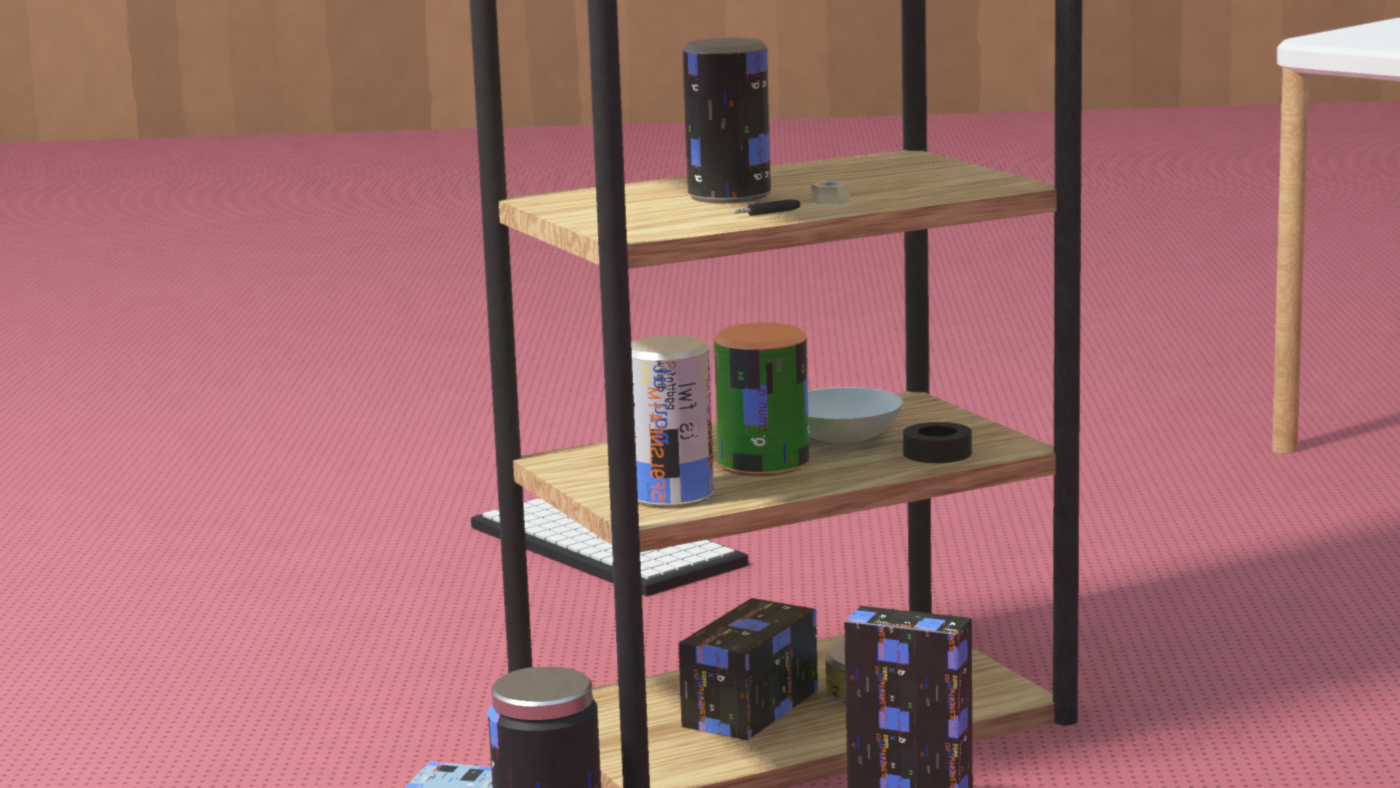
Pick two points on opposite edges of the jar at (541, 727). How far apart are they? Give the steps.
Real size ≈ 7.9 cm
Opposite edges: (489, 730), (598, 725)
Size in pixels = √((598 - 489)² + (730 - 725)²) = 109 px
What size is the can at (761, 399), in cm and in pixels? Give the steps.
Real size ≈ 12.1 cm
Opposite edges: (759, 323), (764, 475)
Size in pixels = √((764 - 759)² + (475 - 323)²) = 152 px
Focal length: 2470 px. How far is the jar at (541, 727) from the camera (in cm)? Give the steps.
Distance = focal length × real size / size in pixels = 2470 × 7.9 / 109 = 179.0 cm
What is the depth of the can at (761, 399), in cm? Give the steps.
Distance = focal length × real size / size in pixels = 2470 × 12.1 / 152 = 196.6 cm
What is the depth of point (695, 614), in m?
2.34
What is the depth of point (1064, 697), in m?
2.05
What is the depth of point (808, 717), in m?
2.04
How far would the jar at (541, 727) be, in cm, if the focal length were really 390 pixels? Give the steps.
Distance = focal length × real size / size in pixels = 390 × 7.9 / 109 = 28.3 cm
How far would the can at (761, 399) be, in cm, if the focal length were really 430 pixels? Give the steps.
Distance = focal length × real size / size in pixels = 430 × 12.1 / 152 = 34.2 cm
